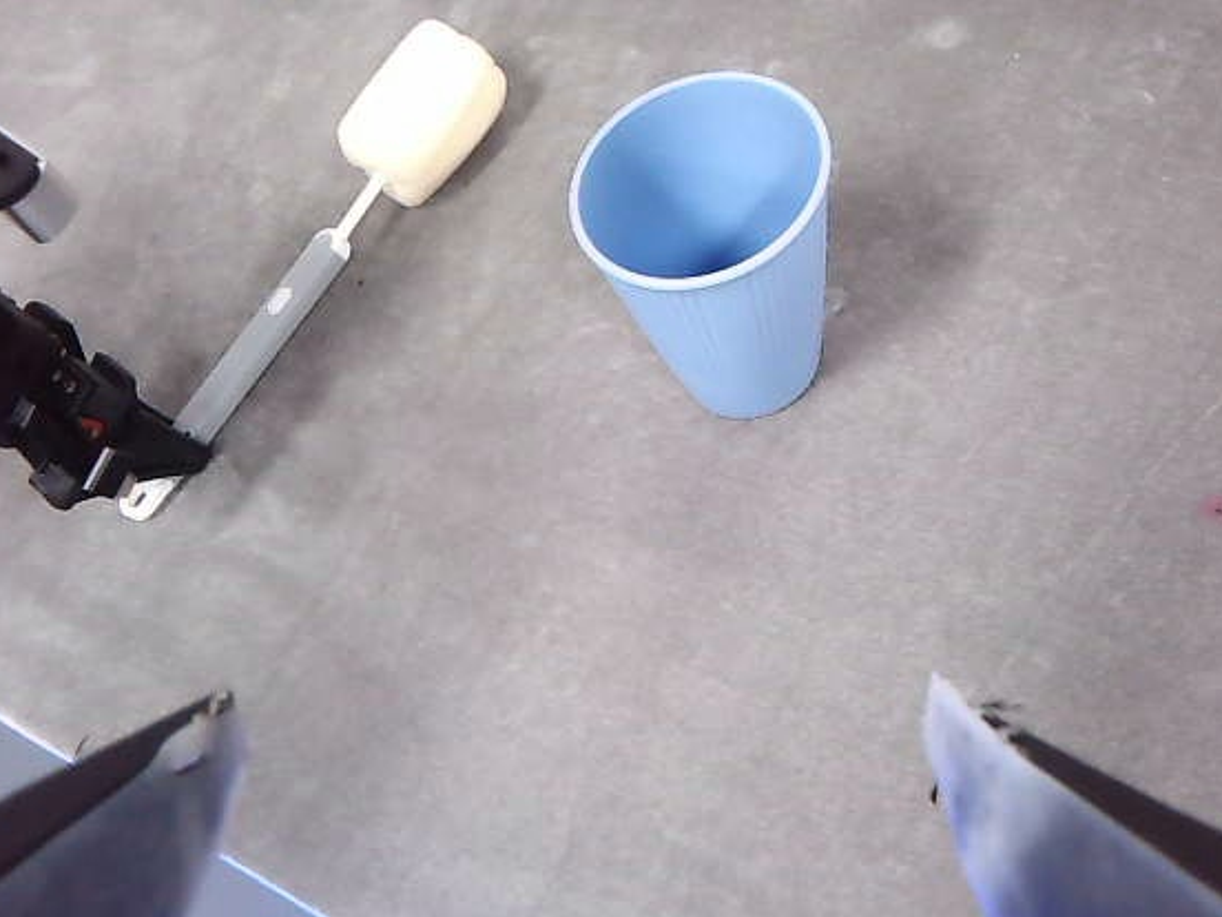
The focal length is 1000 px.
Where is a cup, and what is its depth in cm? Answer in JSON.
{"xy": [722, 242], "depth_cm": 39.3}
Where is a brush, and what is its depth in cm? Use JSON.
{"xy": [282, 333], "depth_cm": 49.3}
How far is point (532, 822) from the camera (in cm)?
36.2
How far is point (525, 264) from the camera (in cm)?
46.5
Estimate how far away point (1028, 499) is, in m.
0.35
